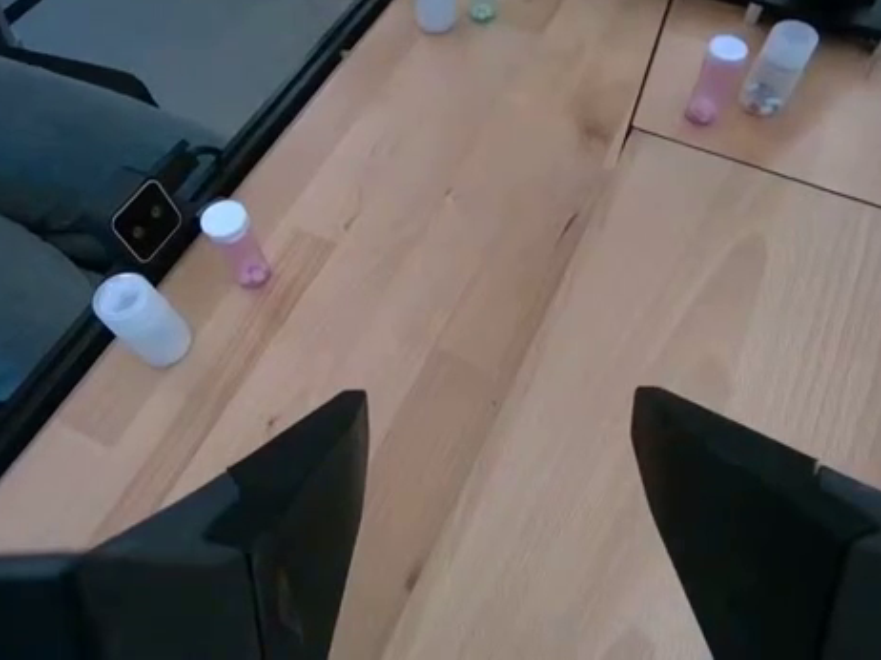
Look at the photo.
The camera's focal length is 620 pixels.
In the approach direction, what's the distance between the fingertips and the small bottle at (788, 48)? Estimated 36.9 cm.
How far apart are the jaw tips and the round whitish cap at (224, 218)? I estimate 29.8 cm.
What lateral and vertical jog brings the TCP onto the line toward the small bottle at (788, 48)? Needs 22.2 cm right and 7.9 cm up to point at the small bottle at (788, 48).
